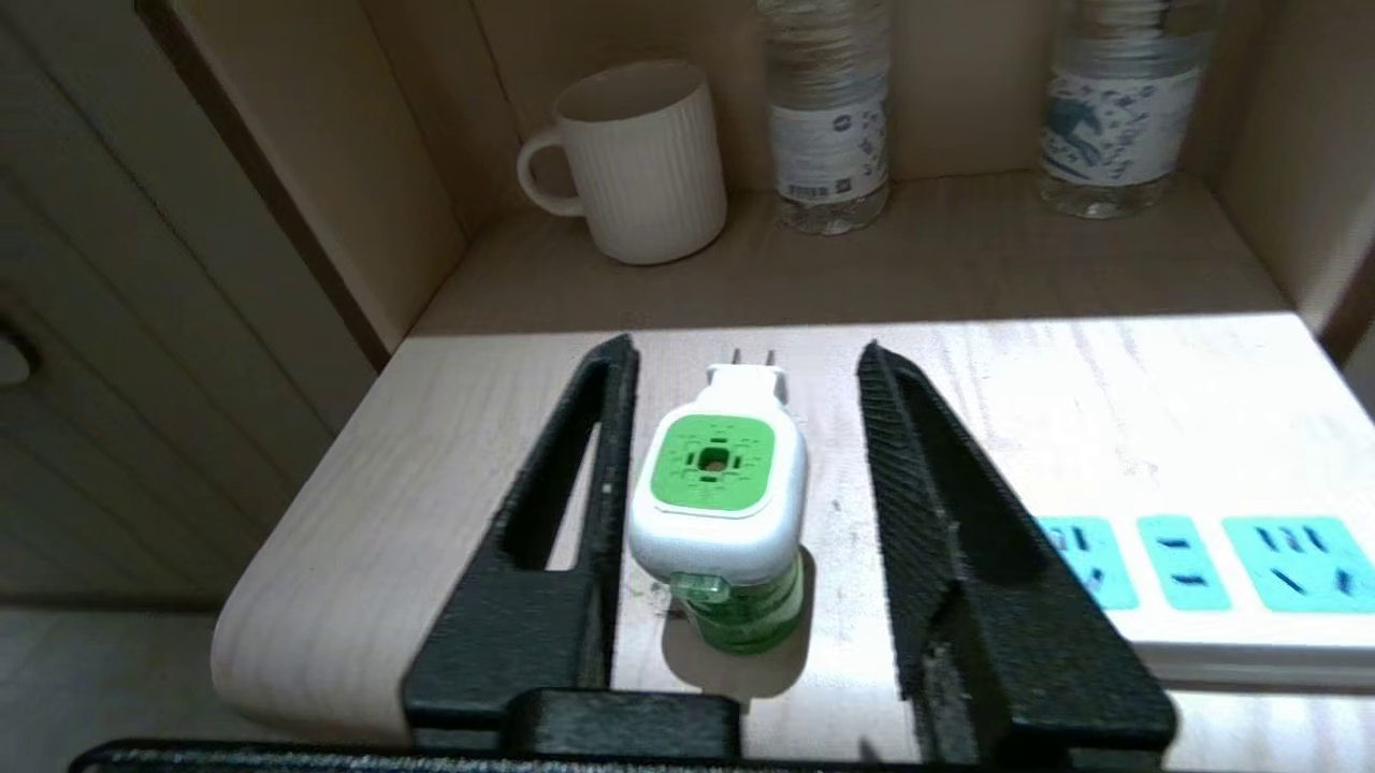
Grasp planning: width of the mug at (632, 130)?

5.0 in

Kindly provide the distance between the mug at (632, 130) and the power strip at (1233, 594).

12.9 in

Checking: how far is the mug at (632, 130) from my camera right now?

14.8 in

